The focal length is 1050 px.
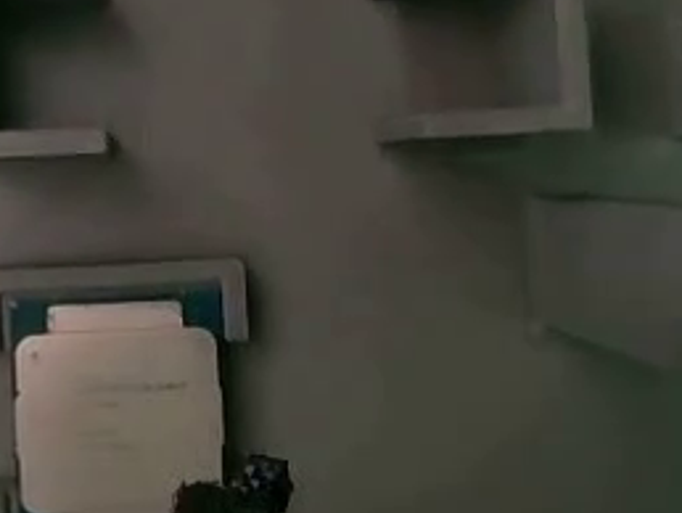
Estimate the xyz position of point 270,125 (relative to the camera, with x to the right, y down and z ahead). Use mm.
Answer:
(-16, -30, 238)

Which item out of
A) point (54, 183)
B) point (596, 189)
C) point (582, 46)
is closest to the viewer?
point (582, 46)

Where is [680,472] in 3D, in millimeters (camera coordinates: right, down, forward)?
(76, 48, 265)

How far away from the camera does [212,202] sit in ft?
0.777

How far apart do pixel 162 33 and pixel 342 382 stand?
8.9 cm

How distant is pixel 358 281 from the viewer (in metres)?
0.245

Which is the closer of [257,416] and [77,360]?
[77,360]

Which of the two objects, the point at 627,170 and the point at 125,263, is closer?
the point at 125,263

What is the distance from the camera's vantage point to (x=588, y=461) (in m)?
0.260

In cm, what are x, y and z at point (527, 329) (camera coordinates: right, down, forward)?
(4.1, 1.6, 25.4)

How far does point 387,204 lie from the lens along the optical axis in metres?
0.244

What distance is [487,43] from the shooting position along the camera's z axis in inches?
9.61

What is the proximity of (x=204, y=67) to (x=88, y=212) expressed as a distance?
4.2 cm

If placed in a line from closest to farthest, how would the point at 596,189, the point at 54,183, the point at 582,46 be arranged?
the point at 582,46, the point at 54,183, the point at 596,189

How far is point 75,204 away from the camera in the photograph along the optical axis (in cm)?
23.1

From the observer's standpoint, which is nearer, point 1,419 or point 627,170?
point 1,419

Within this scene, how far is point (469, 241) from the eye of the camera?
0.249 m

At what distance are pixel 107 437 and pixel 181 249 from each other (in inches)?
1.74

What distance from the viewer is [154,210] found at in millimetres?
235

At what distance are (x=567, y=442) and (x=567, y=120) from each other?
0.276 feet

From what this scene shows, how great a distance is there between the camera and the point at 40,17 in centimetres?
22.6

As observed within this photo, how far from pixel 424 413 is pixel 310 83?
0.260 ft

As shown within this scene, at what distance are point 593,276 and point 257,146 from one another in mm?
75
